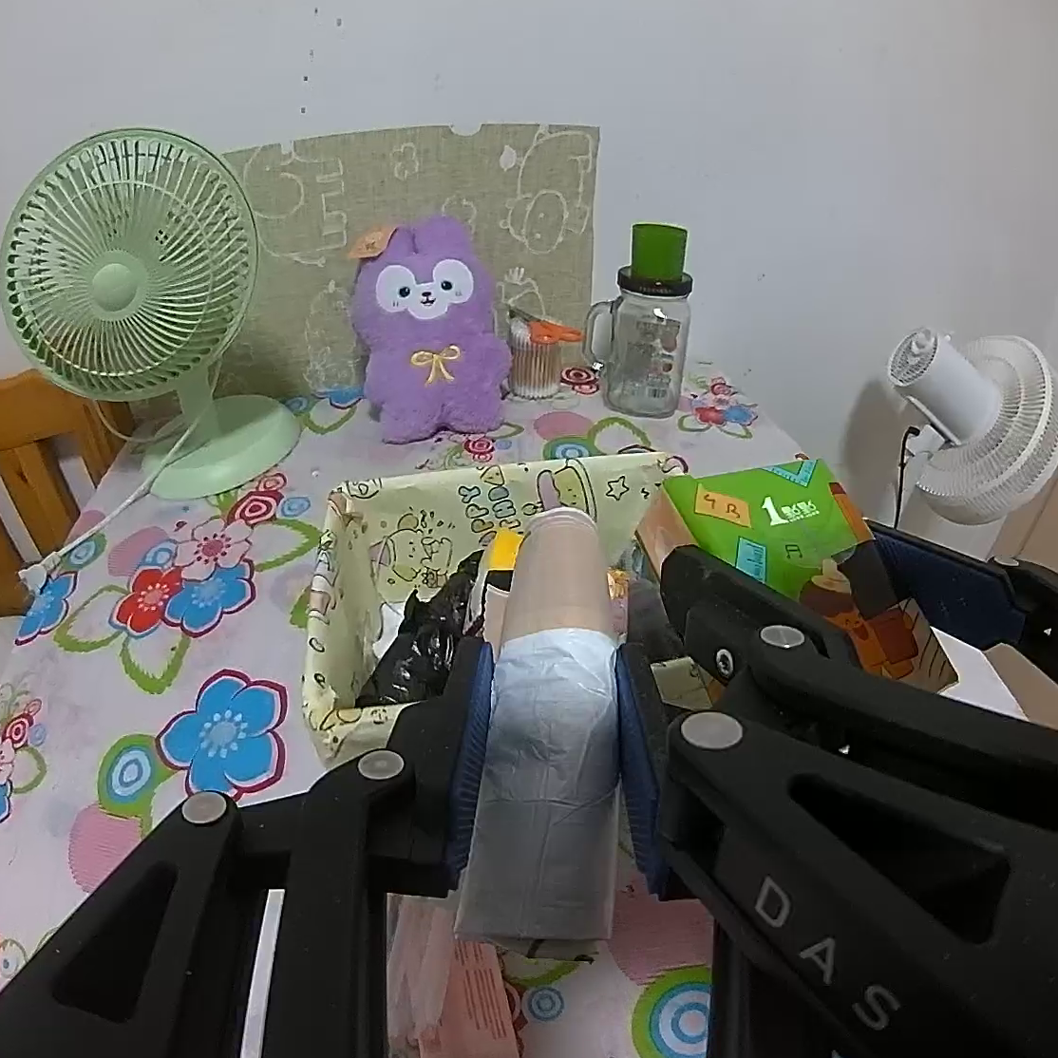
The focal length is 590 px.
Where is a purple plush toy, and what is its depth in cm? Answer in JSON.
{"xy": [420, 313], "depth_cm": 49.7}
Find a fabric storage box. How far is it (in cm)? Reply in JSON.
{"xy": [393, 537], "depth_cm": 32.3}
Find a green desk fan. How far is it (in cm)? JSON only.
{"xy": [129, 250], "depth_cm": 29.4}
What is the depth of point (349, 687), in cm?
23.1
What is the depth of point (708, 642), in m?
0.10
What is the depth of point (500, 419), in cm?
54.6
